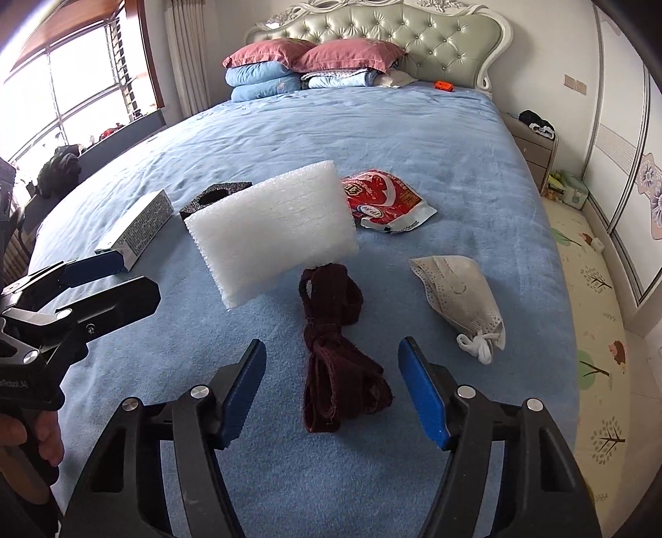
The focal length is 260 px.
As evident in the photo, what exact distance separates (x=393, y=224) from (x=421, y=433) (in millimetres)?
164

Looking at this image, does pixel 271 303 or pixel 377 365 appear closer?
pixel 377 365

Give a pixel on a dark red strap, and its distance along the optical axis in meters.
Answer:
[331, 315], 0.141 meters

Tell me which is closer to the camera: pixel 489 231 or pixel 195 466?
pixel 195 466

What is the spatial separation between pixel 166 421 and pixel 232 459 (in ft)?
0.200

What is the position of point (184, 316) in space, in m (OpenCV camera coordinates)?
(-0.108, 0.028, 0.167)

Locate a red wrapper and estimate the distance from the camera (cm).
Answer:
(385, 199), 22.8 cm

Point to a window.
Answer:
(70, 95)

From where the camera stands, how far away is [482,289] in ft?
0.420

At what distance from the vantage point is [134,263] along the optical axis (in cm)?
22.5

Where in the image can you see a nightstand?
[534, 145]

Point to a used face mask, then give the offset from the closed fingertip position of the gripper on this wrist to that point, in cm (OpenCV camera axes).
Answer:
(459, 290), offset (7.5, -3.0, 0.5)

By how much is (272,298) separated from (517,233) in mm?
245

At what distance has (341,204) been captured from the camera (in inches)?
5.16

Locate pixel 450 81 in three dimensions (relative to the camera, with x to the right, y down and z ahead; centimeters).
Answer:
(79.2, -129.3, 114.4)

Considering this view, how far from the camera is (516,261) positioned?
0.600ft

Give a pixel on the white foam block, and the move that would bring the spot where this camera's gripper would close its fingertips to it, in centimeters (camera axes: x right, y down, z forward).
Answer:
(273, 228), offset (-2.9, -6.2, -0.7)

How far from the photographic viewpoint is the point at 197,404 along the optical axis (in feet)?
0.213

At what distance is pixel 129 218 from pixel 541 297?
0.429m

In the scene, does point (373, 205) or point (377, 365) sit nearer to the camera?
point (377, 365)

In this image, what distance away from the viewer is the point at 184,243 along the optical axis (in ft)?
0.761

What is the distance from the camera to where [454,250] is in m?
0.194

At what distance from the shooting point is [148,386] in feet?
0.415
